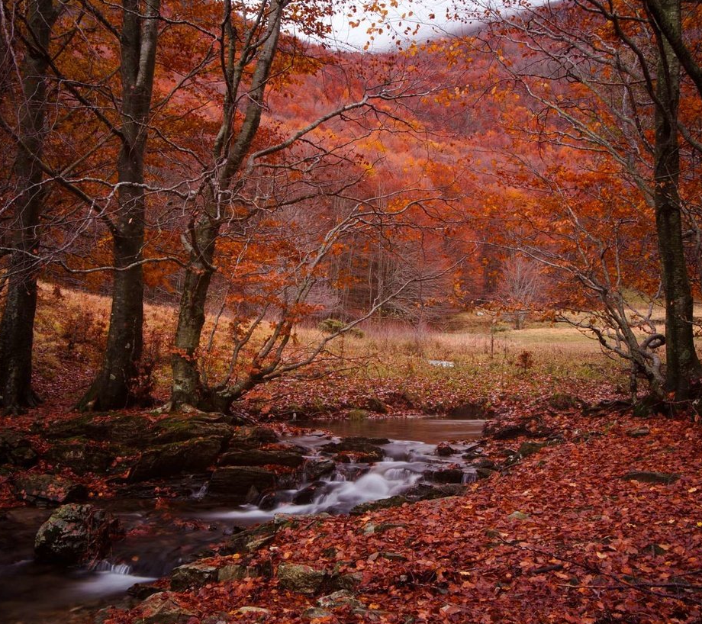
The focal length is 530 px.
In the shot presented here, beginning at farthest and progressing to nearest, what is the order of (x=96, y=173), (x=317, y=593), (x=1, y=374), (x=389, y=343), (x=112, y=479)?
(x=389, y=343)
(x=96, y=173)
(x=1, y=374)
(x=112, y=479)
(x=317, y=593)

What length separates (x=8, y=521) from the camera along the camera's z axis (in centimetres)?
665

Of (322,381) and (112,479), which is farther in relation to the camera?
(322,381)

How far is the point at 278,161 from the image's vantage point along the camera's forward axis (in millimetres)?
13989

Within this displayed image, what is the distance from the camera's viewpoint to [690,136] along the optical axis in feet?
25.3

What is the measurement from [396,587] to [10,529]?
504 centimetres

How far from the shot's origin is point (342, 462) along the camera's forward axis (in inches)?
385

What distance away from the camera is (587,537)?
4526 millimetres

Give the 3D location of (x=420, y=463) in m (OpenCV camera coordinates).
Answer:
(1.27, 2.79, 9.77)

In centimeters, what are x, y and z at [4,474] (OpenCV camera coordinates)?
(-506, 237, 782)

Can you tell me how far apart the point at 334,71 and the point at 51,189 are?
6.34 meters

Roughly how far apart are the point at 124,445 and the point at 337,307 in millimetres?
29365

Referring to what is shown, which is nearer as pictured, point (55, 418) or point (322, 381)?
point (55, 418)

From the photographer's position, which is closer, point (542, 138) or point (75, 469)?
point (75, 469)

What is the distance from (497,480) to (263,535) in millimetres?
3491

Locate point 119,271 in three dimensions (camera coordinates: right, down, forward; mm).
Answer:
(-4323, -748, 9974)

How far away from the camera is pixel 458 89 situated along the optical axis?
8.86 meters

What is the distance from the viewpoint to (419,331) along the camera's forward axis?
81.3ft

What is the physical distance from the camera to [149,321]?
2105 cm

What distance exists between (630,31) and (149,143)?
1060 cm

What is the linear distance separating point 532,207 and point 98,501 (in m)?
10.1

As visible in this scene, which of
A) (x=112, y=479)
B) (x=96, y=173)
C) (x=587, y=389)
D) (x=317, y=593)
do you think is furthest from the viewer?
(x=587, y=389)

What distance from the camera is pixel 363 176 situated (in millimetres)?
9600
